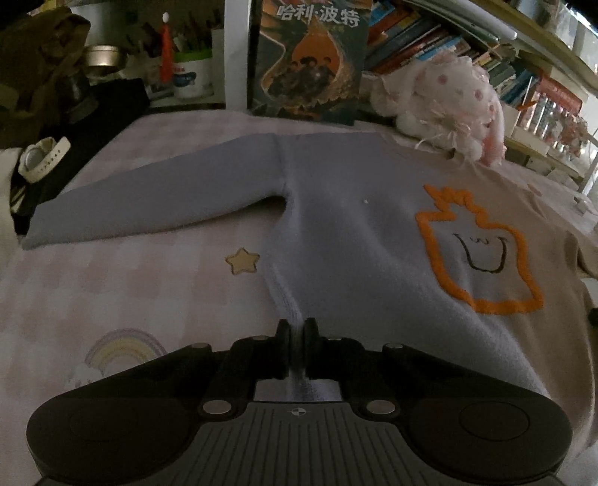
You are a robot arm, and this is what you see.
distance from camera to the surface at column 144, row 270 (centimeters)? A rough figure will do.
19 centimeters
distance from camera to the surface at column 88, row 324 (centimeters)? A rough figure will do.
15 centimeters
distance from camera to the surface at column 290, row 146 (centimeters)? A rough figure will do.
28 centimeters
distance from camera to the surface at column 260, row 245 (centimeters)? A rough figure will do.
22 centimeters
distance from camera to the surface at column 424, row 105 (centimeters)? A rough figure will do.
36 centimeters
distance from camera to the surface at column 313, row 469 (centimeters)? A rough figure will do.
4 centimeters
